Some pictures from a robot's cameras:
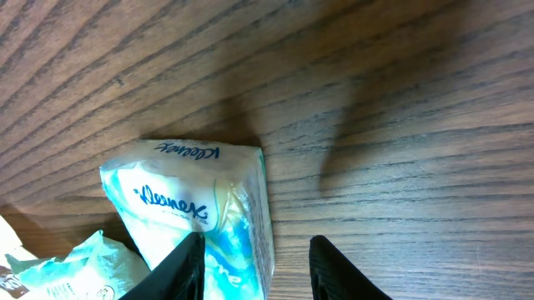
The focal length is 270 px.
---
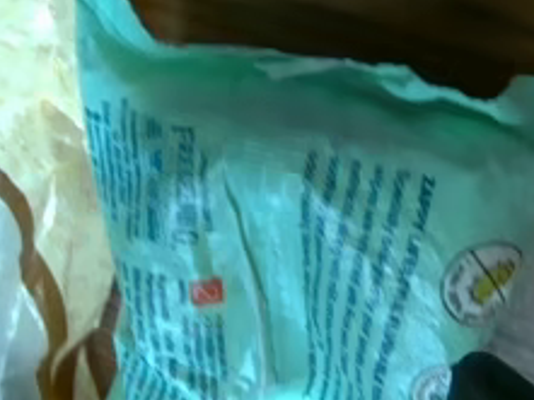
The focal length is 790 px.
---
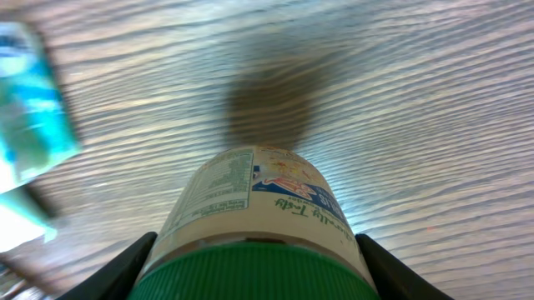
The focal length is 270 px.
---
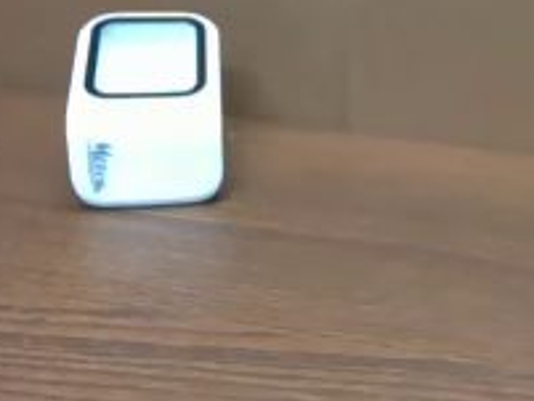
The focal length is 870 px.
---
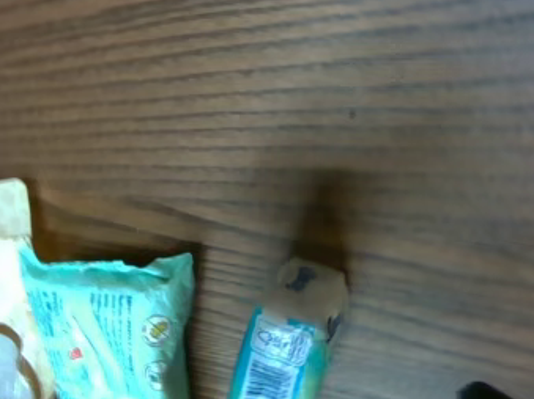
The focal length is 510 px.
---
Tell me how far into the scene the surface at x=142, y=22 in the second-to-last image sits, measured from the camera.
Roughly 59 centimeters
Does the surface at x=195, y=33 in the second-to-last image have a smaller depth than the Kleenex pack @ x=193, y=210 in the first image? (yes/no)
No
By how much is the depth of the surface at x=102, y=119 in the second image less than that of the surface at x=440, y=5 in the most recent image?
6 centimeters
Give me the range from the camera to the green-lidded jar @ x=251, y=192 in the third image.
Roughly 8 centimeters
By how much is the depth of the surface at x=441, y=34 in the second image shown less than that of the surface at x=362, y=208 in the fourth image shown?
42 centimeters
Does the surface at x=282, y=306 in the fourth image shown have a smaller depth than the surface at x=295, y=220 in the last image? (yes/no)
No
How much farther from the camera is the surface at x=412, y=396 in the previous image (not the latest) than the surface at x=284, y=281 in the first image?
24 centimeters
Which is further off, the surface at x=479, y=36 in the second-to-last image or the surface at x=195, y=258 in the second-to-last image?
The surface at x=479, y=36 in the second-to-last image
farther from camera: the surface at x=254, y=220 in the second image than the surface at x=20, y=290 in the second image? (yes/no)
No
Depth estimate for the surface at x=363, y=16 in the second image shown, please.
Roughly 13 centimeters
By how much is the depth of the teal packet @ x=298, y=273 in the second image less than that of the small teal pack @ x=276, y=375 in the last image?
4 centimeters
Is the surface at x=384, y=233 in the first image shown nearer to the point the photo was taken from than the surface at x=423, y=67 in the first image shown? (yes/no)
No
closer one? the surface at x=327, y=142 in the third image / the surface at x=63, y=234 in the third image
The surface at x=327, y=142 in the third image
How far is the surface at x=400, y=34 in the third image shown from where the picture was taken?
Roughly 13 centimeters
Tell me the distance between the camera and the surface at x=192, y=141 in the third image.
Roughly 16 centimeters
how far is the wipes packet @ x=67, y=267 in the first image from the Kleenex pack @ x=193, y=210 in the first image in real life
Roughly 10 centimeters
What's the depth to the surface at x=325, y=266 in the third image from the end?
Roughly 6 centimeters
